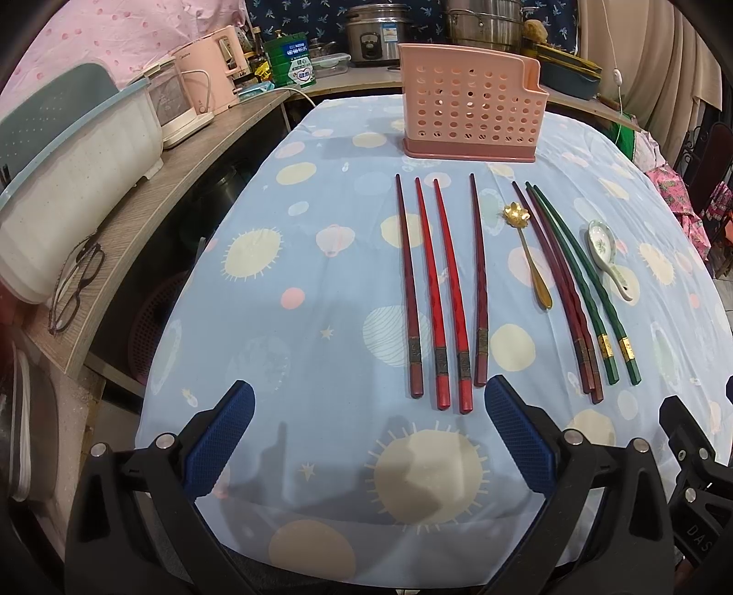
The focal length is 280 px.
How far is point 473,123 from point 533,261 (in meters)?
0.186

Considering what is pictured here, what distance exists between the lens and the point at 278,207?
0.290 m

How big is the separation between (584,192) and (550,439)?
1.132 ft

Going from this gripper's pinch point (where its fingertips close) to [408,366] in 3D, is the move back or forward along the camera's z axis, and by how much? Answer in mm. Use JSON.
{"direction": "forward", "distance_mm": 44}

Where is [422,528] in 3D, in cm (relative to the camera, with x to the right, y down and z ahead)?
(3.0, 12.8, 11.4)

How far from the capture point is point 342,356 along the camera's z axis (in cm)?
18.3

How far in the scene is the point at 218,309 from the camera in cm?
21.9

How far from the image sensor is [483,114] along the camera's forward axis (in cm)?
25.8

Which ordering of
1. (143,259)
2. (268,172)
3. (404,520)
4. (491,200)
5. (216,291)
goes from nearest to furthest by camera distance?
1. (404,520)
2. (216,291)
3. (491,200)
4. (268,172)
5. (143,259)

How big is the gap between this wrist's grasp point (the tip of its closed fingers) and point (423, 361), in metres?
0.058

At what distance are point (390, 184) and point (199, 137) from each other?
444 mm

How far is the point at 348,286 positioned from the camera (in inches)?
8.48

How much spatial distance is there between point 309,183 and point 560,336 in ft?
0.981

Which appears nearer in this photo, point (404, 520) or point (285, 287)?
point (404, 520)

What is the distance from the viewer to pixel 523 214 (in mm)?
234

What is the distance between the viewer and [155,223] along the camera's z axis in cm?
26.6

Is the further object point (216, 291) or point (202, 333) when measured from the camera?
point (216, 291)

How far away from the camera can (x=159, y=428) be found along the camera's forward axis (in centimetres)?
15.9

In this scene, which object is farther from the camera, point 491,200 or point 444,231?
point 491,200

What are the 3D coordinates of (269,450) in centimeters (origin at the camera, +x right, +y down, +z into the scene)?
(-6.1, 9.6, 15.0)

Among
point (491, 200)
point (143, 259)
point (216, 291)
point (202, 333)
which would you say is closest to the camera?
point (202, 333)

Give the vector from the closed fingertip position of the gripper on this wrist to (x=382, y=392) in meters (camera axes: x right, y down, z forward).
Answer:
(0.010, 0.024, 0.035)

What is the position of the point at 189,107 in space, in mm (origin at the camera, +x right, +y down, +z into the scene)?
(-423, -452, 457)

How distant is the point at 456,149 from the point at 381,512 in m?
0.367

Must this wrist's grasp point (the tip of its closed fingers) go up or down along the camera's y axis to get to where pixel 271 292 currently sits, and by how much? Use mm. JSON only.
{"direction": "up", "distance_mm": 39}

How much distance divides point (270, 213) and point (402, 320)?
0.625ft

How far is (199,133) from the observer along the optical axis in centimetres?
46.2
